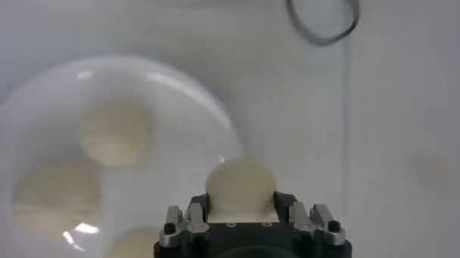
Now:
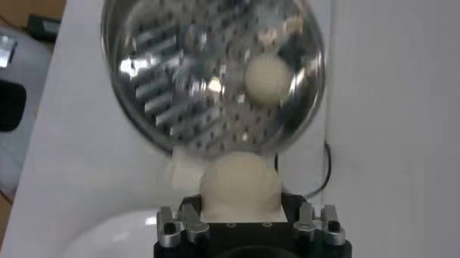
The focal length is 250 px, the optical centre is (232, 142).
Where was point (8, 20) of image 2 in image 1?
out of view
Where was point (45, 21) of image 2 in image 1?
out of view
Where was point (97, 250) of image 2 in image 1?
[47, 112]
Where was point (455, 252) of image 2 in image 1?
out of view
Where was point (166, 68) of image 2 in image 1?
out of view
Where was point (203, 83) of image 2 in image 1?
out of view
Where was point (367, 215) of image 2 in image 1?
[414, 65]
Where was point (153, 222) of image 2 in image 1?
[128, 69]
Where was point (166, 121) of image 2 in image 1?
out of view
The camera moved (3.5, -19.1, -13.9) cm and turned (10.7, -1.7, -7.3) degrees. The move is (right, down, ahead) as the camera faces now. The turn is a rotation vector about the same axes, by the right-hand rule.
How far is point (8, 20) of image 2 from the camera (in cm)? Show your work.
Match in image 1: out of view, so can't triangulate
Depth ≈ 106.7 cm
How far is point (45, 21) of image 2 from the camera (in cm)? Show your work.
Match in image 1: out of view, so can't triangulate
Depth ≈ 106.7 cm
